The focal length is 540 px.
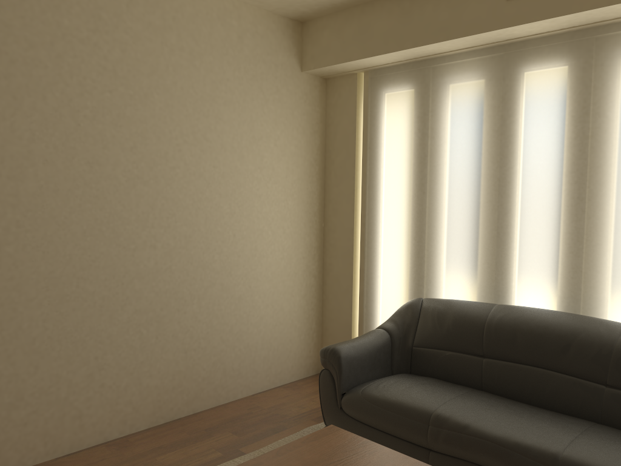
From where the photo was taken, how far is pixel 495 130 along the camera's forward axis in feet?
11.8

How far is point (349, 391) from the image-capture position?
3251mm

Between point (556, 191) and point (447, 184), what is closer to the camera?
point (556, 191)

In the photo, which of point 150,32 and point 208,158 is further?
point 208,158

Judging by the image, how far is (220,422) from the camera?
3.73m

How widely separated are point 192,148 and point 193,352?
1446 mm

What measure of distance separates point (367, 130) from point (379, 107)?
211 millimetres

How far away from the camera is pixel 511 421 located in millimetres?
2694

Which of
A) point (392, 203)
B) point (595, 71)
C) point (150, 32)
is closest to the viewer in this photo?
point (595, 71)

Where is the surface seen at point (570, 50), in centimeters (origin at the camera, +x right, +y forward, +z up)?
(157, 324, 110)

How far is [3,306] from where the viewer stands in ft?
9.67

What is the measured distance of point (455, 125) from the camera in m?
3.80

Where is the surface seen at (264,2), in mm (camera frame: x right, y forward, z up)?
(-339, 3982, 1704)

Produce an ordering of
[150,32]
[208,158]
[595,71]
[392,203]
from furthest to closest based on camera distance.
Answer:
1. [392,203]
2. [208,158]
3. [150,32]
4. [595,71]

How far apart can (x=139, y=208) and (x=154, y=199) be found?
0.39 ft

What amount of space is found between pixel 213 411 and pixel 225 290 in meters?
0.88

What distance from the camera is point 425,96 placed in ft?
13.0

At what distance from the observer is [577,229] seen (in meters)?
3.25

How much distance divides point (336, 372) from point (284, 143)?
6.37ft

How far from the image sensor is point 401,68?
161 inches

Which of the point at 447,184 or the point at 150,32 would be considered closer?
the point at 150,32

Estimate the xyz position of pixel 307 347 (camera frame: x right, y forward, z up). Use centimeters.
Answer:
(-2, 469, -100)

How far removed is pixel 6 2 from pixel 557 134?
3235 mm
